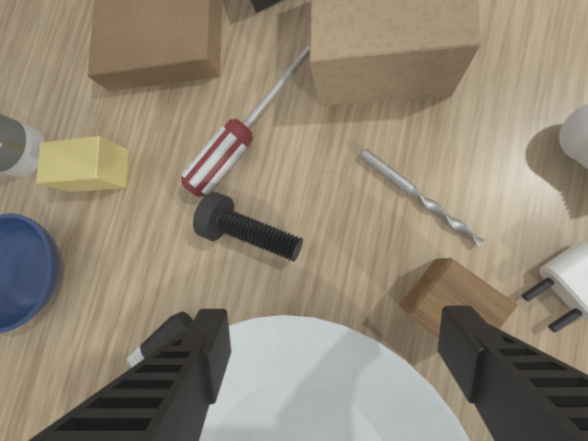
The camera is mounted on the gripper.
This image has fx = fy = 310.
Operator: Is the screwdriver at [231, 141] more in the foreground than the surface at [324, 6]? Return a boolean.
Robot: false
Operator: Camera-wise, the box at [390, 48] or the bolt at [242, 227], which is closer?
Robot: the box
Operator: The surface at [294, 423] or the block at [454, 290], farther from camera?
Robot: the surface at [294, 423]
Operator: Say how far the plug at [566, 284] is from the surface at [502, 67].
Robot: about 131 mm
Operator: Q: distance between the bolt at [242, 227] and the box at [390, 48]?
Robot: about 125 mm
